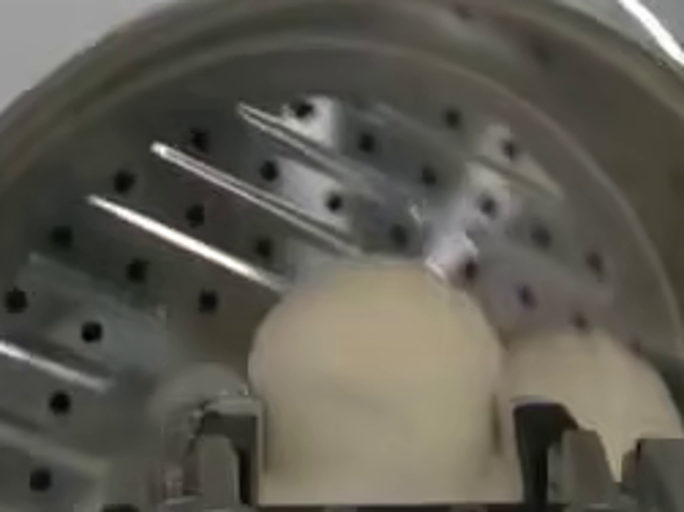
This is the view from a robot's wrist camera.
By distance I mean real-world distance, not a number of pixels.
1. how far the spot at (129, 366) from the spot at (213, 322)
roughly 2.9 cm
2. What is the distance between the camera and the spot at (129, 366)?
It's 27.6 cm away.
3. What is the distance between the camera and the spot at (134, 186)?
27.7 cm, roughly.
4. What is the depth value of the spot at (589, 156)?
32.1 cm from the camera.
